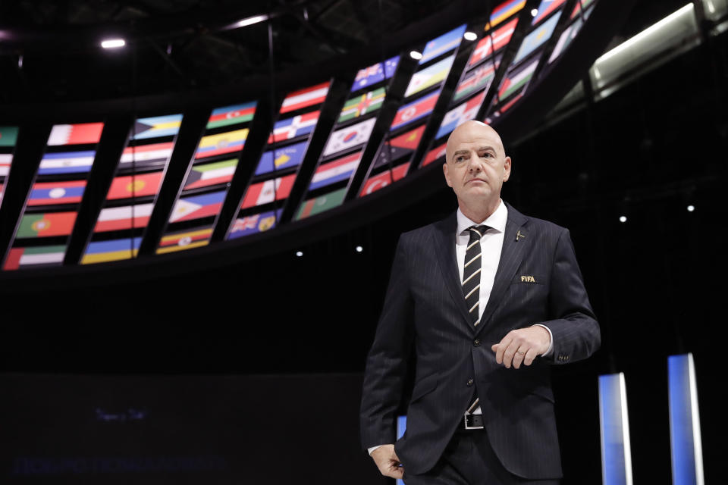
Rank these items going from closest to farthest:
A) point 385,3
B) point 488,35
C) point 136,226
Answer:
1. point 488,35
2. point 136,226
3. point 385,3

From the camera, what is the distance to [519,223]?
1.76 meters

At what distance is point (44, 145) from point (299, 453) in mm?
5248

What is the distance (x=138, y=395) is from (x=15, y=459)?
3.30 feet

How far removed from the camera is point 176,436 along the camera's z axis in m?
6.20

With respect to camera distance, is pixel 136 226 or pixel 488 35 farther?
pixel 136 226

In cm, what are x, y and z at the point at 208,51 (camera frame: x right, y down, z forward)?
(-216, -265, 1058)

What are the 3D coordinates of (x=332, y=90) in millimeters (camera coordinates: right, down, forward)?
(-352, -1701, 8555)

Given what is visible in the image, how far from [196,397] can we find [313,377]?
0.98m

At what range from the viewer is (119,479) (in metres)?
6.00

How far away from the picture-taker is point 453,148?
179 cm

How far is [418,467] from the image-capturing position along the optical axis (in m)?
1.60

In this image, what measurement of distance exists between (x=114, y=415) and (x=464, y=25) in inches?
192

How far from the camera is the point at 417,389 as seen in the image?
1.70m

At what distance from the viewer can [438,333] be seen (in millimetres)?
1688

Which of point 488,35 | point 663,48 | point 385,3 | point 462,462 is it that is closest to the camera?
point 462,462

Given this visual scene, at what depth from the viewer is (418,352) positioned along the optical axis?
1781 mm

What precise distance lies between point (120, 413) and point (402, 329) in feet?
16.5

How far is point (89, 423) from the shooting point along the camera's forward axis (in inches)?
241

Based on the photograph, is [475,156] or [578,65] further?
[578,65]

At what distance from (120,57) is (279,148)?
3.12 metres

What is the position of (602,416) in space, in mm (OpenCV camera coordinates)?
(1758, 1283, 5637)
